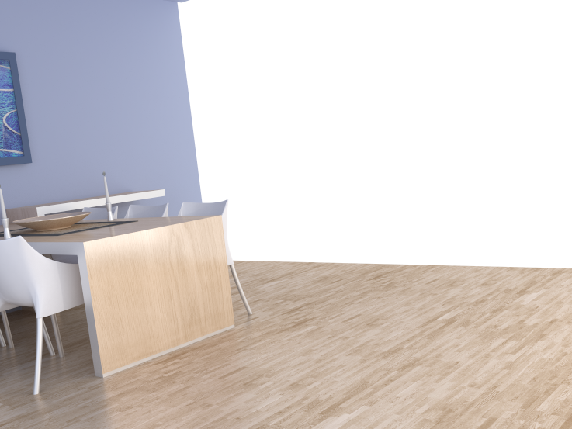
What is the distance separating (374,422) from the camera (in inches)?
103

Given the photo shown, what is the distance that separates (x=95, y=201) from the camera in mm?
5801

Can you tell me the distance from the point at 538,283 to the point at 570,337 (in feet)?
4.24

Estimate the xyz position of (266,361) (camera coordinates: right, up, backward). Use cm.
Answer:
(-10, -76, -354)

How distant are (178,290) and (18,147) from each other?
2.52 m

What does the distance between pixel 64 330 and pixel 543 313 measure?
124 inches

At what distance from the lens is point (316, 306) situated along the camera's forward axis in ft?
15.3

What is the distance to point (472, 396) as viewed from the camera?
2.77m

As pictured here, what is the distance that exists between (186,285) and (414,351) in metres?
1.40

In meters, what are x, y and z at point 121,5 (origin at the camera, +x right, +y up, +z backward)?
(-1.56, 1.98, -6.63)

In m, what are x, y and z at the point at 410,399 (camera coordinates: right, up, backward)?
(0.51, -0.77, -2.81)

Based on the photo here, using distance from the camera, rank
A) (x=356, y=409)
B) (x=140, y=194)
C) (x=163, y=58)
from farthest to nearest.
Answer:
(x=163, y=58) → (x=140, y=194) → (x=356, y=409)

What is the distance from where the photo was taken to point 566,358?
3087 millimetres

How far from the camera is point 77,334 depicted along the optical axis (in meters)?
4.62

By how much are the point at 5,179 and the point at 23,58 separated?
1034 mm

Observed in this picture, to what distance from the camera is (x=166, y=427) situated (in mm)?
2799

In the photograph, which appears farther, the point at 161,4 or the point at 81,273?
the point at 161,4

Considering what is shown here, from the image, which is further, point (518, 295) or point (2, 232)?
point (2, 232)

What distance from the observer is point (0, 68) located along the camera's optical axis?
561cm

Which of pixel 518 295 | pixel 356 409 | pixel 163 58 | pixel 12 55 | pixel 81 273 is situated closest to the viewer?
pixel 356 409

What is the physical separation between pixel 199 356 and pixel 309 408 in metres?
1.11

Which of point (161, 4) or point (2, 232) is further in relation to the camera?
point (161, 4)

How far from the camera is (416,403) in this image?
9.04 ft
